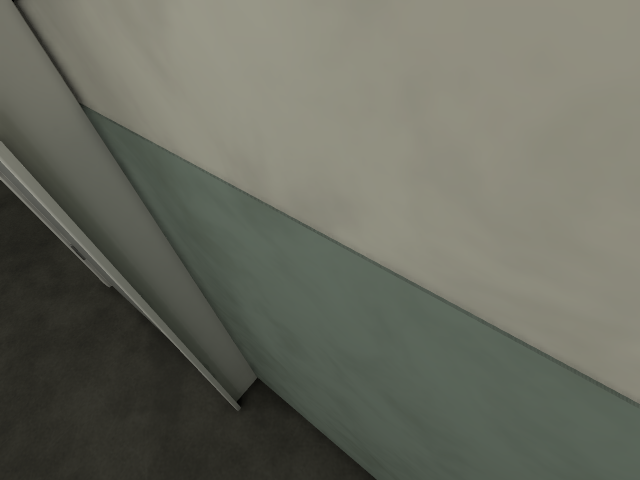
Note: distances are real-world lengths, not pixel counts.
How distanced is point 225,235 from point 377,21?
365mm

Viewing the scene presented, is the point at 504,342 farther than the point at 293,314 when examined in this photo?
No

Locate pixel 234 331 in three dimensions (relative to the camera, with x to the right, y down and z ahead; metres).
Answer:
(-0.222, 0.237, 0.962)

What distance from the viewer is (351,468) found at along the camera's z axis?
1.105m

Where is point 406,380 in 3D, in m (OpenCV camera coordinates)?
(0.095, 0.155, 0.408)

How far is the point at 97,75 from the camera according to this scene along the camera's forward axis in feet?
1.341

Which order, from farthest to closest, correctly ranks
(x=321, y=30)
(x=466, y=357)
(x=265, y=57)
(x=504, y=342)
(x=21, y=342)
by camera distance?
(x=21, y=342) > (x=466, y=357) > (x=504, y=342) > (x=265, y=57) > (x=321, y=30)

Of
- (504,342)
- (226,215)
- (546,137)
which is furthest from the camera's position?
(226,215)

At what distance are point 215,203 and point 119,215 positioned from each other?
29.6cm

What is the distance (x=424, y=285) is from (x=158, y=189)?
0.427 metres

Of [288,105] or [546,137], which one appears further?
[288,105]

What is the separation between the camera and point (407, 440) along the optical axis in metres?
0.573

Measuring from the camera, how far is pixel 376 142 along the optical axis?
8.15 inches

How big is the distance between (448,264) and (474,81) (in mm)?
119

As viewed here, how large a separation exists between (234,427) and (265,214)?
109.0 centimetres

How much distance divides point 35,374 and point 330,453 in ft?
3.787

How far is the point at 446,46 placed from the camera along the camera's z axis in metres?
0.148

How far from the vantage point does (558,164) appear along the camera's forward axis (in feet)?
0.494

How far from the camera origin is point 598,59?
120 mm

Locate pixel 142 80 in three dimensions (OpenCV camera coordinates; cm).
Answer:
(-16.5, -14.8, 34.5)

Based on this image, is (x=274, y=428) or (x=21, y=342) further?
(x=21, y=342)

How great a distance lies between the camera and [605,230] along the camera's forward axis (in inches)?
6.15

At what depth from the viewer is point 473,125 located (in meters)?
0.163
